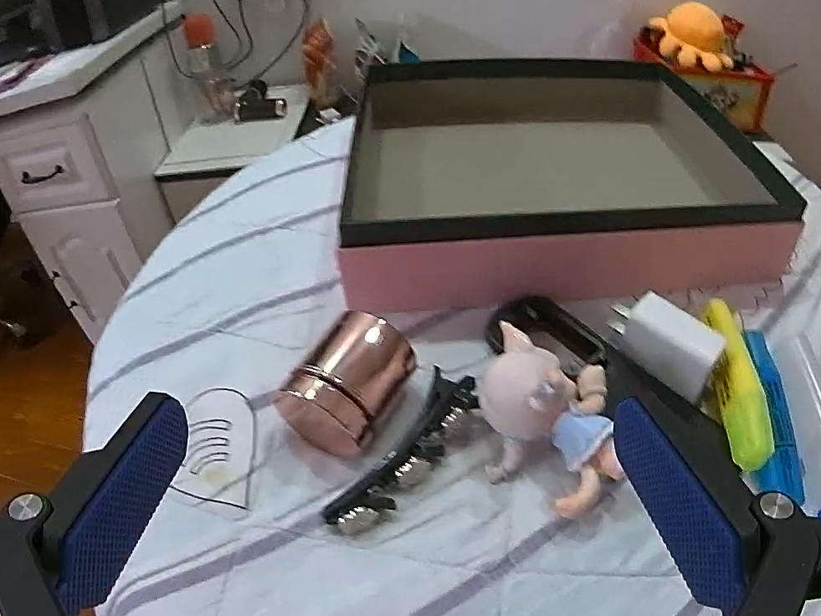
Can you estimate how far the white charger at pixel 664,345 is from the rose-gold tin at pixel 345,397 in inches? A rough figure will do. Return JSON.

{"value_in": 6}

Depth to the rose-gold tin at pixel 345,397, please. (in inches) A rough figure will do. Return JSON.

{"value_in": 8}

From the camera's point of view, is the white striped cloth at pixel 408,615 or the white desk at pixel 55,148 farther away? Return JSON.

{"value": "white desk"}

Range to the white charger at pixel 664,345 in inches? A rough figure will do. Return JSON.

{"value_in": 8}

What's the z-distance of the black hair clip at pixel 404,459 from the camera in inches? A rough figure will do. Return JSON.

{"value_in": 8}

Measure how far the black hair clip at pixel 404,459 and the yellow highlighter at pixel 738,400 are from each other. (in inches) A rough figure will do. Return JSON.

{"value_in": 6}

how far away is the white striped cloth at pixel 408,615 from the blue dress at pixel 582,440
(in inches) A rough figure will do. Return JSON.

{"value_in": 4}

